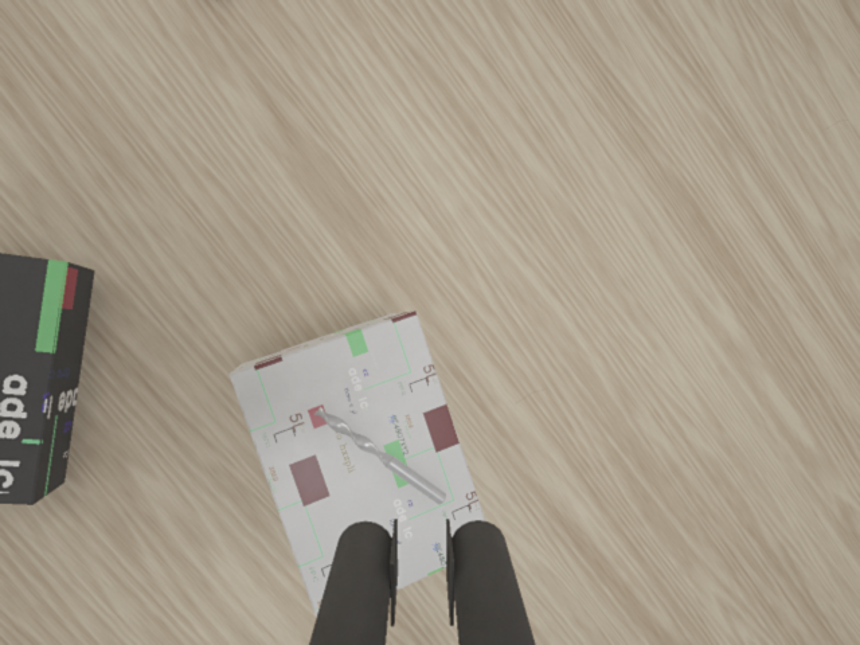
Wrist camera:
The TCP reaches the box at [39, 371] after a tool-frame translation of 6.6 inches to the left, 0.7 inches up and 4.8 inches forward.
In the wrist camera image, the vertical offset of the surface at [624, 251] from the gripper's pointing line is 2.7 inches up.
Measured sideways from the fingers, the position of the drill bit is 0.6 inches to the left.
